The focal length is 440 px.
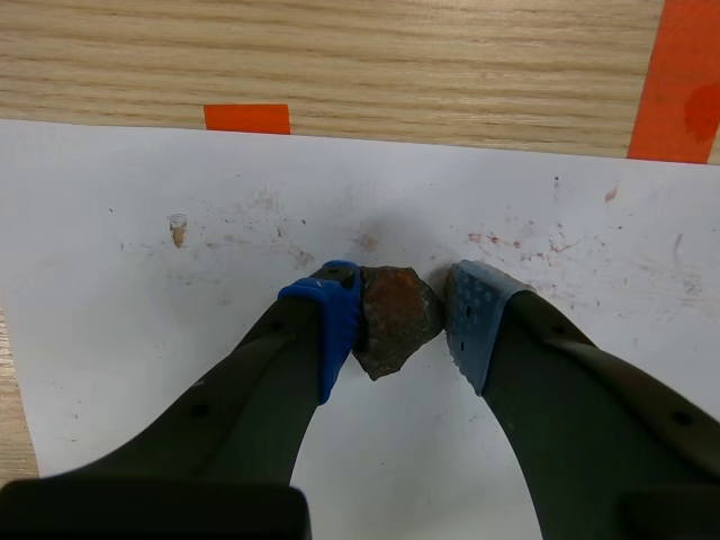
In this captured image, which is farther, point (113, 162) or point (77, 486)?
point (113, 162)

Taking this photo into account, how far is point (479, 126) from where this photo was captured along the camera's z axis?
106mm

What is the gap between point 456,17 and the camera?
0.098 meters

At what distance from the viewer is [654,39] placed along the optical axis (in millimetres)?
100

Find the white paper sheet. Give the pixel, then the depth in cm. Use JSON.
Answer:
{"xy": [225, 225], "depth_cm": 11.4}

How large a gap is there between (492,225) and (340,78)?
0.052 metres

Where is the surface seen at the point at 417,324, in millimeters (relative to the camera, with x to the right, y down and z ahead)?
(15, 13, 126)

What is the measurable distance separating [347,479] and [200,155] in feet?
0.349

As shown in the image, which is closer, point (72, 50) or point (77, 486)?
point (77, 486)

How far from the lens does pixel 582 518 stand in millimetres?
83

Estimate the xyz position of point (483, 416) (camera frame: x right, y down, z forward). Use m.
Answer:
(0.036, 0.042, 0.133)

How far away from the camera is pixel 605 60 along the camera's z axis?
0.331ft

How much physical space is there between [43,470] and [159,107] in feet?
0.398

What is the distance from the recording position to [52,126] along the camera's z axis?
0.347 ft

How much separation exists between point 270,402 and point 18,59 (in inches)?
3.85

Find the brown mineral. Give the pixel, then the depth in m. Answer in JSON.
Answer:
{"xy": [392, 330], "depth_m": 0.125}

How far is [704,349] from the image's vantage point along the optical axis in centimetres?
12.6

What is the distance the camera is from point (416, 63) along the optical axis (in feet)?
0.333
